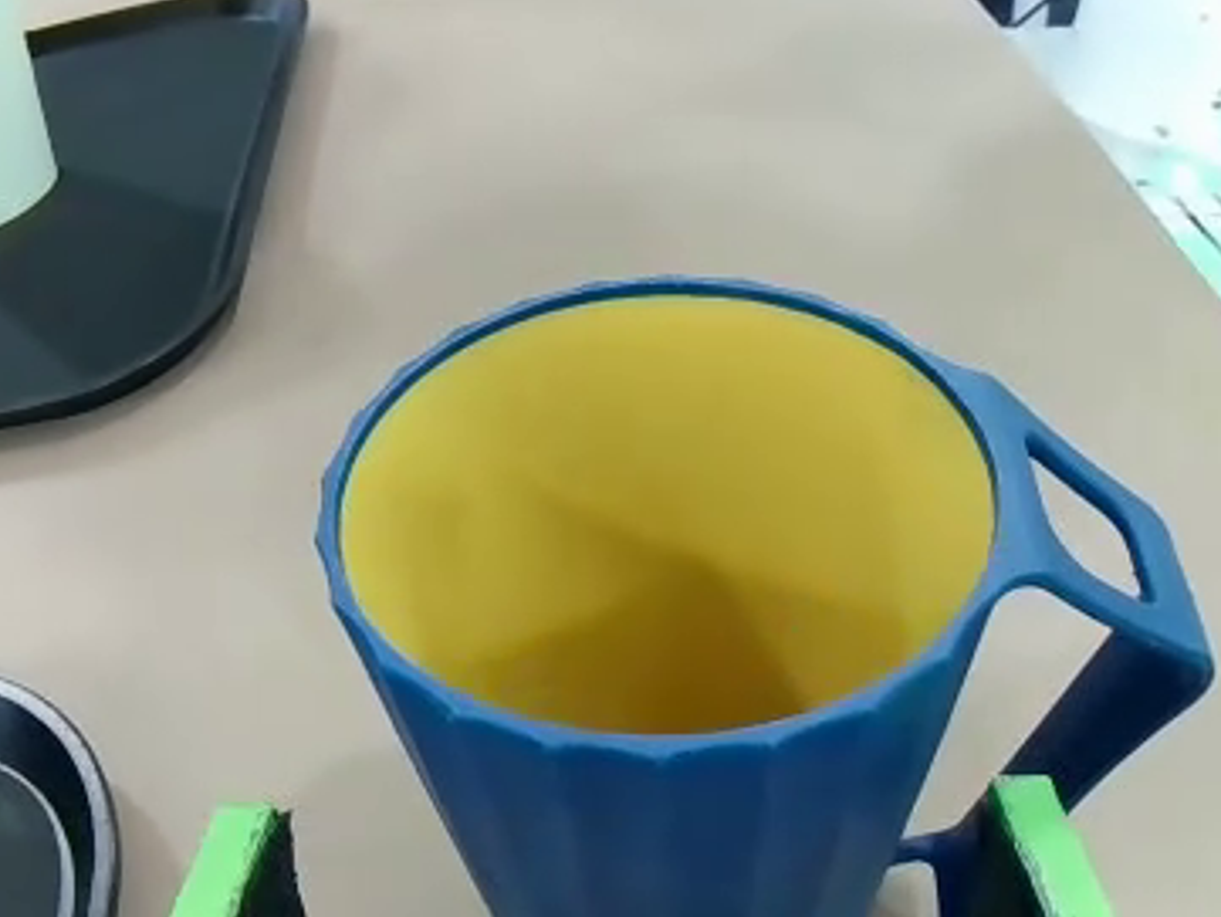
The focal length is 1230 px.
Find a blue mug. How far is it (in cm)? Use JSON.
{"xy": [678, 546], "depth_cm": 18.6}
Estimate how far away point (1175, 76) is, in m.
0.660
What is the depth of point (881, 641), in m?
0.173
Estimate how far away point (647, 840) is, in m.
0.124
